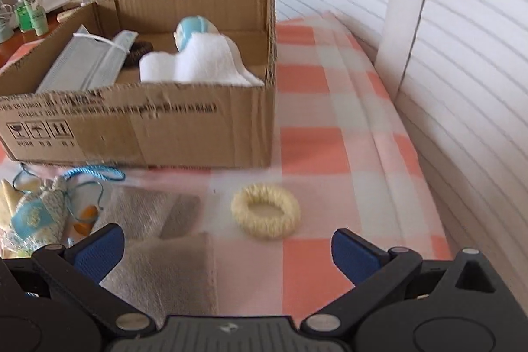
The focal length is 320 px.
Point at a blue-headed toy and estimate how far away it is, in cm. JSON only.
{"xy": [192, 28], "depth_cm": 32.8}
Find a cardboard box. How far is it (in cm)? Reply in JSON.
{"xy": [162, 134], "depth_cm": 22.7}
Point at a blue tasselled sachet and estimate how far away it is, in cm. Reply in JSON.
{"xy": [37, 214], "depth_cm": 19.6}
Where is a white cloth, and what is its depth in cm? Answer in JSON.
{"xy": [201, 65], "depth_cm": 30.2}
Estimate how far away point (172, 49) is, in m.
0.385
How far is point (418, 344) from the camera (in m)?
0.047
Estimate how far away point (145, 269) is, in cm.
18.7
